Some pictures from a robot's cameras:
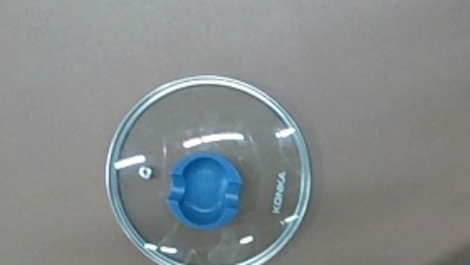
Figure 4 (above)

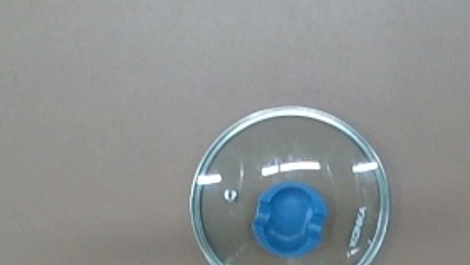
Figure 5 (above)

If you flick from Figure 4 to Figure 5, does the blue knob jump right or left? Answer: Right.
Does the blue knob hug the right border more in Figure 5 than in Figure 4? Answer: Yes.
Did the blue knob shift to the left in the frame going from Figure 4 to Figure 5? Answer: No.
